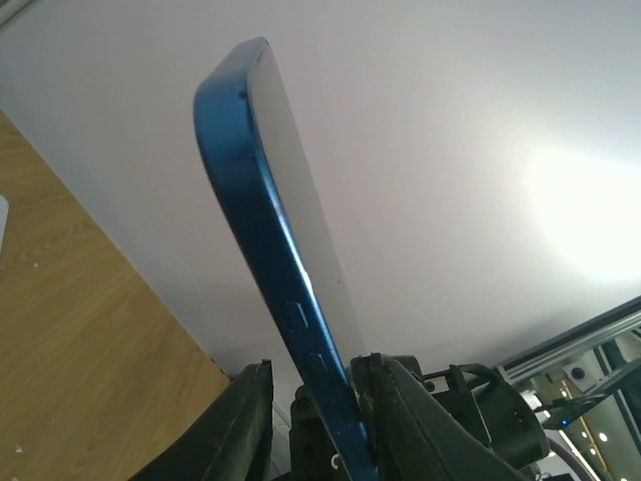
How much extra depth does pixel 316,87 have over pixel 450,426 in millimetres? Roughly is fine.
Approximately 570 millimeters
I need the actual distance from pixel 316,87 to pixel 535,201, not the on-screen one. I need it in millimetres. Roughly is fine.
Approximately 433 millimeters
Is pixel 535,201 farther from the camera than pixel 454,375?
Yes
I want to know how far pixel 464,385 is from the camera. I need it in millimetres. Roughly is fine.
Approximately 215 millimeters
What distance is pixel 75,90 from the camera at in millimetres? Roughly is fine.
Approximately 624 millimeters
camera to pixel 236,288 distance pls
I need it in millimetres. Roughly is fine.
Approximately 745 millimeters
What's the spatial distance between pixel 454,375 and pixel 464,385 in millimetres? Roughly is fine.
Approximately 7 millimeters
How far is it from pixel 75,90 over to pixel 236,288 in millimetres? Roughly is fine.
Approximately 422 millimeters
